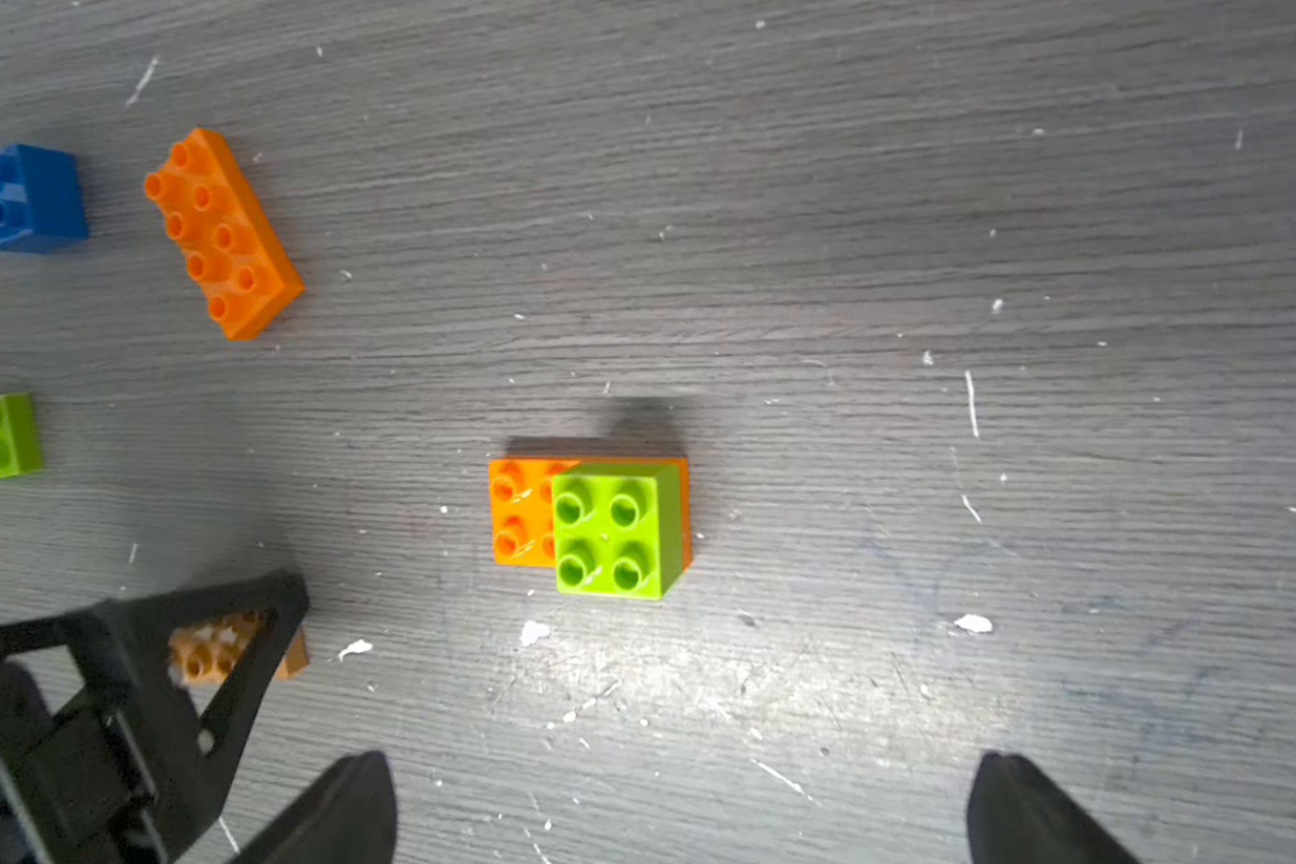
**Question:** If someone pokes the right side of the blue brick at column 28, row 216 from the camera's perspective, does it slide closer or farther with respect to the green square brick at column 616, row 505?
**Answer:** farther

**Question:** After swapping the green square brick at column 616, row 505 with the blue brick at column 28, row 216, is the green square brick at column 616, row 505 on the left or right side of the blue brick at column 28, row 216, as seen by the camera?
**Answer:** left

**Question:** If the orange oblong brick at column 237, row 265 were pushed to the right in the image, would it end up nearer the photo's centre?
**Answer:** yes

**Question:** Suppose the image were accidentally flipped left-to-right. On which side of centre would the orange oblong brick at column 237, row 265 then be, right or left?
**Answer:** right

